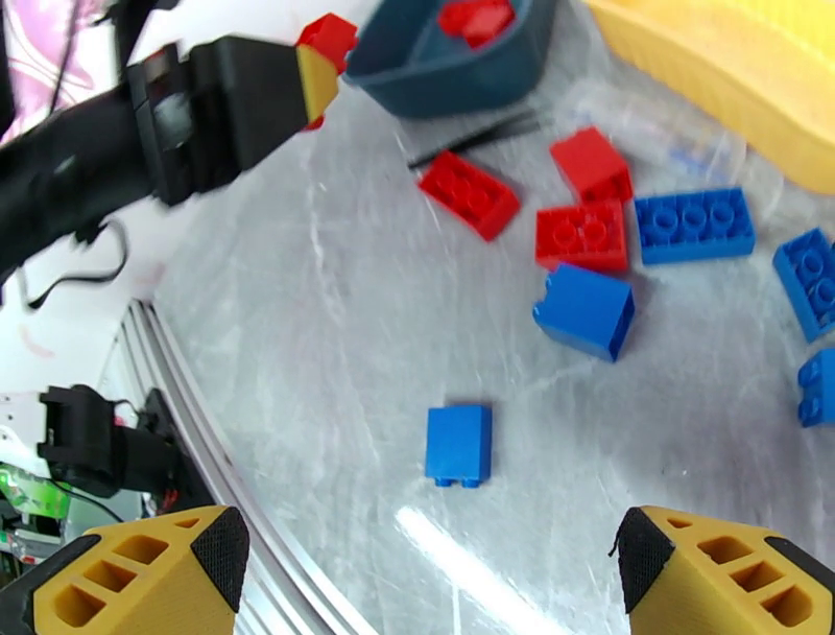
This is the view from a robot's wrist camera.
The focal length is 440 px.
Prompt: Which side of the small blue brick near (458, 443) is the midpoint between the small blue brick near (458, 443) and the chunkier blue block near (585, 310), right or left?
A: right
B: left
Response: A

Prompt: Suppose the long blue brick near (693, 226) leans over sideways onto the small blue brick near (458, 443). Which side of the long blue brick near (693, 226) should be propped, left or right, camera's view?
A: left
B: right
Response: A

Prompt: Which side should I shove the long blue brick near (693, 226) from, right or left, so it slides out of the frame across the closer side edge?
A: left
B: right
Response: A

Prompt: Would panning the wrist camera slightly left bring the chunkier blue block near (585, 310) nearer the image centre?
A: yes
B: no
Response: B

